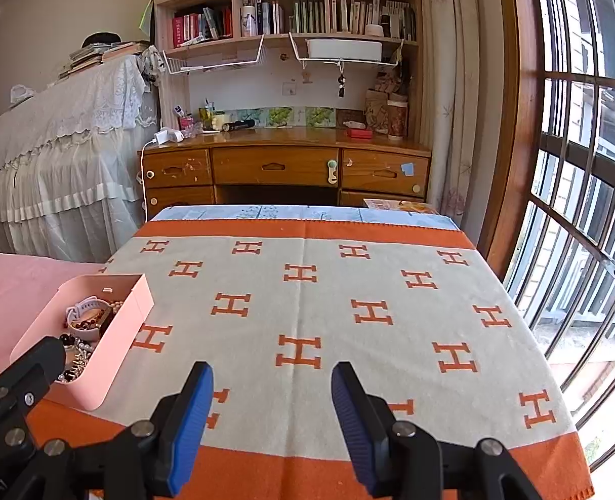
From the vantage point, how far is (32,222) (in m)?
1.172

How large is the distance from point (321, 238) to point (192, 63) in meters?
1.448

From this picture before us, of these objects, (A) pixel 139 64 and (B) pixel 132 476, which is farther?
(A) pixel 139 64

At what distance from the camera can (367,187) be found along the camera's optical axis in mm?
1135

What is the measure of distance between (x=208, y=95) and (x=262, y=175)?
2.441 ft

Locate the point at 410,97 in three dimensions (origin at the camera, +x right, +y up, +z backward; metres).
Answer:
(0.490, 0.716, -1.263)

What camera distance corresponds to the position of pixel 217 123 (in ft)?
4.652

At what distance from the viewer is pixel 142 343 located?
0.305 metres

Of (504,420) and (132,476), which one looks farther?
(504,420)

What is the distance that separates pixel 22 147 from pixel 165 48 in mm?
989

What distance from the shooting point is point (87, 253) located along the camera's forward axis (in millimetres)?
1286

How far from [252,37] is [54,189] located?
1.166 metres

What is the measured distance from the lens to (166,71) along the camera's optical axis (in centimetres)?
115.6

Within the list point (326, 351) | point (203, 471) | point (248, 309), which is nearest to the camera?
point (203, 471)

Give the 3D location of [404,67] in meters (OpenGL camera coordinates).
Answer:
(0.476, 0.873, -1.244)

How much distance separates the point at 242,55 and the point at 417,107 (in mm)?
913

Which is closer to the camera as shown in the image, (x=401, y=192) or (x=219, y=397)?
(x=219, y=397)

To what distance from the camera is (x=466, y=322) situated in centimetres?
34.8

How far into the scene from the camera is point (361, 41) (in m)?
1.058

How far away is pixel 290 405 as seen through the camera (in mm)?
249

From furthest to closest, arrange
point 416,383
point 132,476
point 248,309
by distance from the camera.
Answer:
point 248,309
point 416,383
point 132,476

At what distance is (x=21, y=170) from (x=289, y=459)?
6.203 ft

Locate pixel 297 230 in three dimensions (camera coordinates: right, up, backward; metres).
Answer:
(-0.018, 0.035, -0.560)
